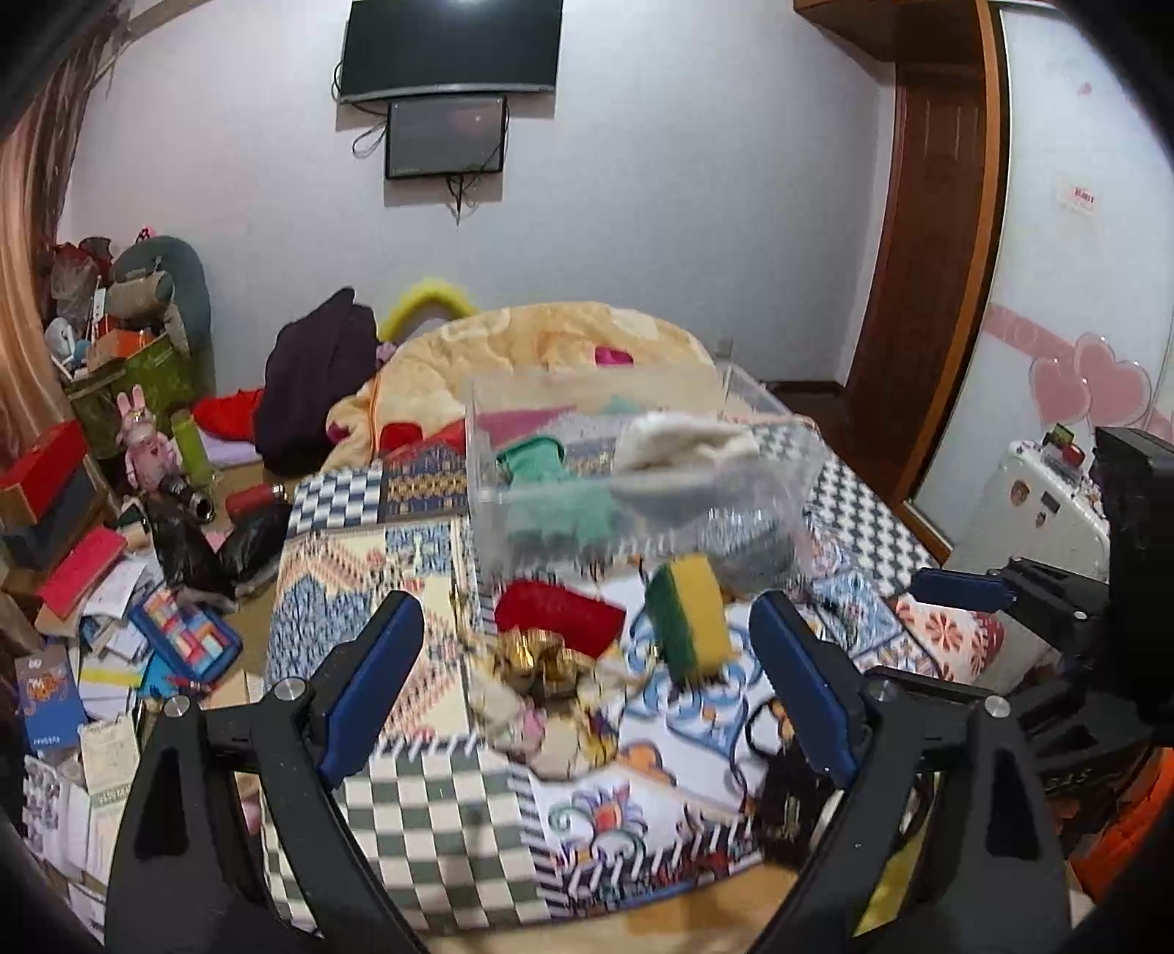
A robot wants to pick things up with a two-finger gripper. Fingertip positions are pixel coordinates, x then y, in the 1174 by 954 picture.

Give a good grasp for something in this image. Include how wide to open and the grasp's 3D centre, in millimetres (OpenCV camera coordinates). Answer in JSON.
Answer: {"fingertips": [[625, 647], [743, 621]], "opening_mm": 76, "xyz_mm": [58, 93, 247]}

